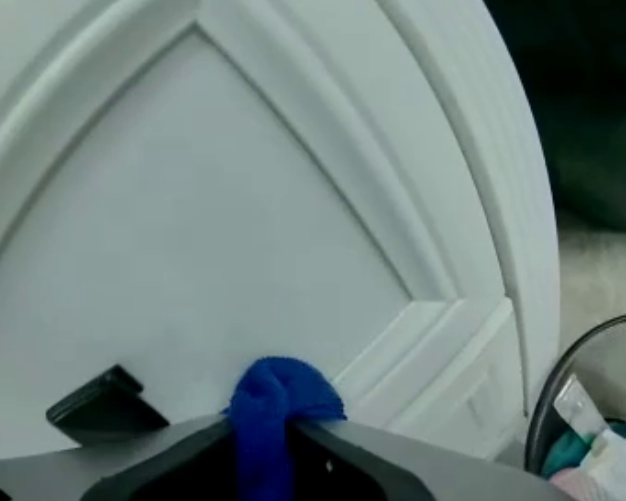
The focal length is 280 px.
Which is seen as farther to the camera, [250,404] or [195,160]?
[250,404]

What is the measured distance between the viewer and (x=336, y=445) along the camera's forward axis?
0.072 metres

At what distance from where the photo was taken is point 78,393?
64 millimetres

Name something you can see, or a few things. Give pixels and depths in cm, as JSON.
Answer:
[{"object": "blue cloth", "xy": [265, 472], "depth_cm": 8.0}, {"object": "white panelled cabinet door", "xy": [199, 199], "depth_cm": 7.1}]

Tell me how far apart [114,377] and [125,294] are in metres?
0.030

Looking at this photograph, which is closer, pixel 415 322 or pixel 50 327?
pixel 50 327

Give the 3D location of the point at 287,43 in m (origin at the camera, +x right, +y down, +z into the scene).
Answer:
(-0.005, -0.056, 0.066)

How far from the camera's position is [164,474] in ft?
0.163

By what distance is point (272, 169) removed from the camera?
0.256ft

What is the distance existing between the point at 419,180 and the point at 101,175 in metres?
0.099

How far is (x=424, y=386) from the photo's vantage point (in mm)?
127

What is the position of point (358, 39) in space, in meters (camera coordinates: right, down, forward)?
(0.016, -0.063, 0.075)

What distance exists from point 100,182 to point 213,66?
0.141ft

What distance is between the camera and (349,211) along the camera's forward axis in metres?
0.092

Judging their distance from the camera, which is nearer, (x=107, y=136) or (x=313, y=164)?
(x=107, y=136)

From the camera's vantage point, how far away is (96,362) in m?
0.065

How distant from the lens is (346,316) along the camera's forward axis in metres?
0.101

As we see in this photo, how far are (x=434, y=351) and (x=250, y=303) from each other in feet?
0.304
